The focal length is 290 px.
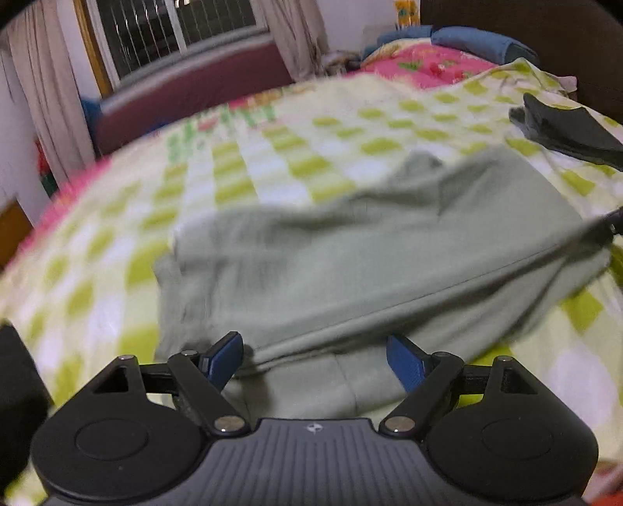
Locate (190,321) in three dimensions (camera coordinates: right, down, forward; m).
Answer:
(-0.074, 0.032, 0.164)

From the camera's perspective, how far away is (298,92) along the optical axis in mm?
873

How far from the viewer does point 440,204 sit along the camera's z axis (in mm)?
212

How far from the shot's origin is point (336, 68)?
5.675 ft

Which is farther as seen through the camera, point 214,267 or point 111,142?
point 111,142

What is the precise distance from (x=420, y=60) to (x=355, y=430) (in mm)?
1061

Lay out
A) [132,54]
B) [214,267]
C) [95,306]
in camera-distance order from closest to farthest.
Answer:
[214,267] < [95,306] < [132,54]

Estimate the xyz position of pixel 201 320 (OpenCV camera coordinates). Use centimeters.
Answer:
(-6.7, 3.1, 16.6)

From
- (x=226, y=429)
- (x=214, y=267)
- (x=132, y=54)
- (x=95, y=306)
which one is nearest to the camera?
(x=226, y=429)

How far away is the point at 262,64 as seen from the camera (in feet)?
5.557

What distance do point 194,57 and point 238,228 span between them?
2299 mm

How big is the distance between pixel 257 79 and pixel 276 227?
207.4 cm

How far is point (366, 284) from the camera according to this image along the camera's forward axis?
17.3 cm

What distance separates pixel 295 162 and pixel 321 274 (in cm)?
27.3

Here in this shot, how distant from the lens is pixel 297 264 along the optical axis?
19.4 cm

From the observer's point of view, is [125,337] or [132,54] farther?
[132,54]

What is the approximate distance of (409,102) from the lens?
59.6cm

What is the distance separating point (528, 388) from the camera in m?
0.066

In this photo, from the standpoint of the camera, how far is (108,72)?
151.7cm

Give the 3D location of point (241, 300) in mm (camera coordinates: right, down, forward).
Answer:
(-45, 19, 179)

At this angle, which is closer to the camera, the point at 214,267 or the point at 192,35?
the point at 214,267

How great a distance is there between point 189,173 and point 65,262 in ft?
0.903

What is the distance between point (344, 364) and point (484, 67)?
92.2cm
